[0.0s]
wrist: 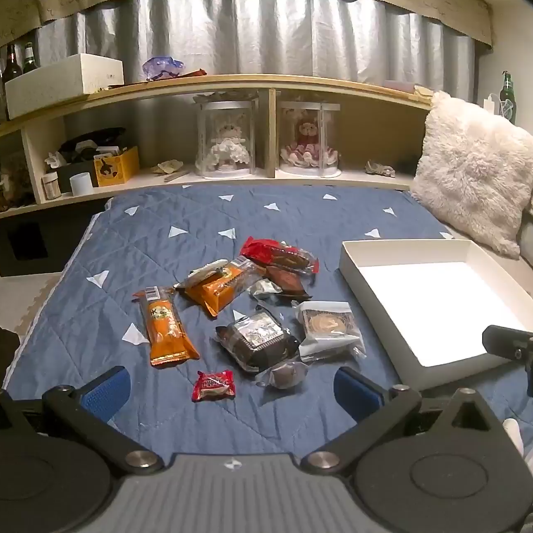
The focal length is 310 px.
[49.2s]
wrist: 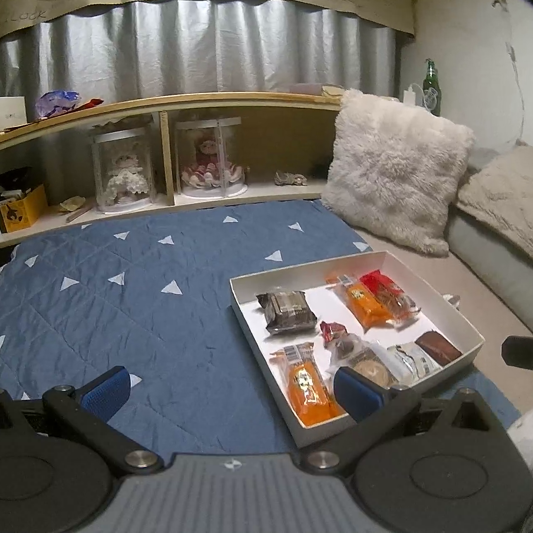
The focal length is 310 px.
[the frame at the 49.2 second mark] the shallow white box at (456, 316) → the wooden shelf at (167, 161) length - 688 millimeters.
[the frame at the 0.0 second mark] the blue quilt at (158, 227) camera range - 579 millimeters.
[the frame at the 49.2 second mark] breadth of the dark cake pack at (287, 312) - 68 millimeters.
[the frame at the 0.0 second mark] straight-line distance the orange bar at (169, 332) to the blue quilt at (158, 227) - 296 millimeters.
